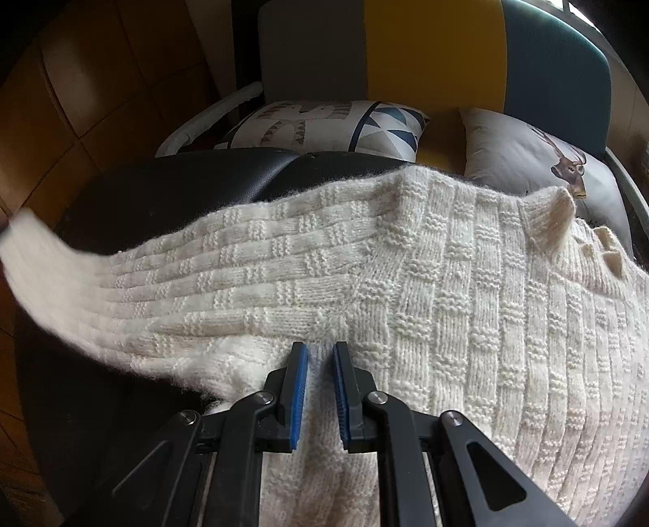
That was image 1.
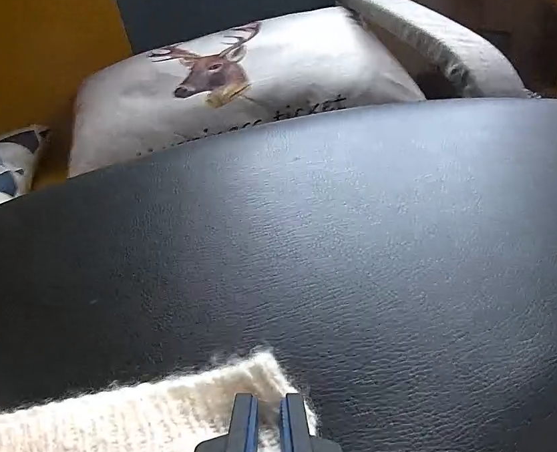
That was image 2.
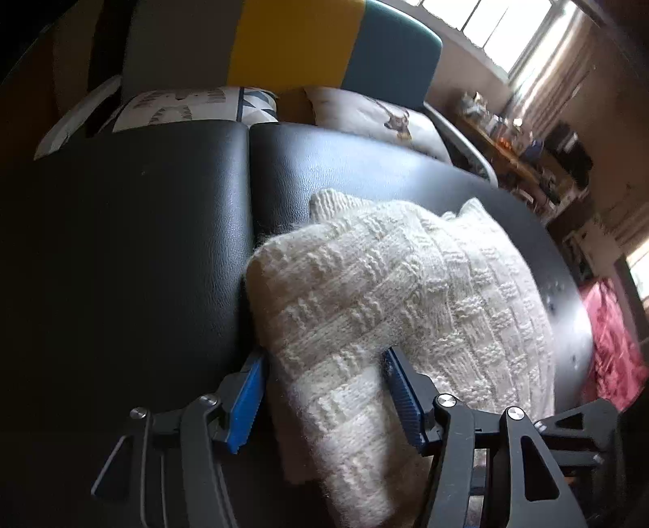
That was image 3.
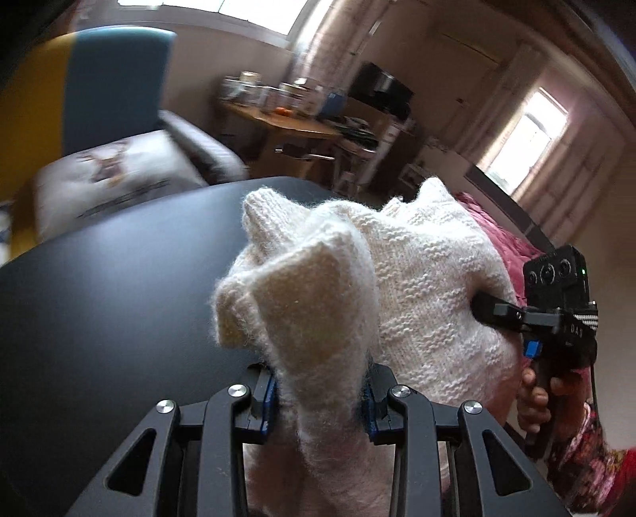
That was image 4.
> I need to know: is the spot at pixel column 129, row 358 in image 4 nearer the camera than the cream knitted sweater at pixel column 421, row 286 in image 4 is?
No.
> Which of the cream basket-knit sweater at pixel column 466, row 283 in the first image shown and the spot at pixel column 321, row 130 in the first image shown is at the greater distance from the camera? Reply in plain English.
Probably the spot at pixel column 321, row 130 in the first image shown.
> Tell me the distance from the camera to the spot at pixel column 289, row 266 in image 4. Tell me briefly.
Estimated at 7.6 cm.
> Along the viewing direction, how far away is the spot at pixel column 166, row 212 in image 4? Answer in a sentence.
The spot at pixel column 166, row 212 in image 4 sits about 32.6 cm away.
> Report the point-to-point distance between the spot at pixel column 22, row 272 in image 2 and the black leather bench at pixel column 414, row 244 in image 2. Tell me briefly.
19.7 cm
